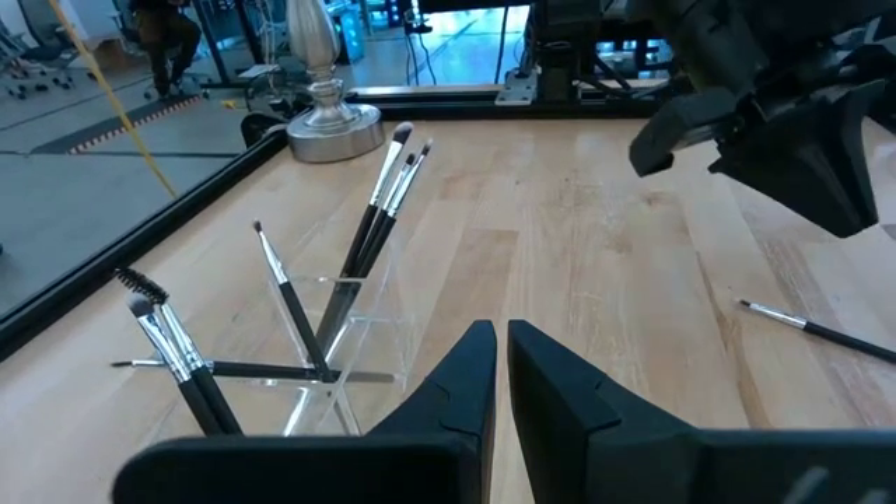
The dark handle located at x=870, y=349 sits 0.296 m from the gripper's fingertips.
Relative to the end effector, the silver ferrule located at x=150, y=324 falls on the left.
The off-center distance of the brush located at x=826, y=333 from the gripper centerline is 0.229 m right.
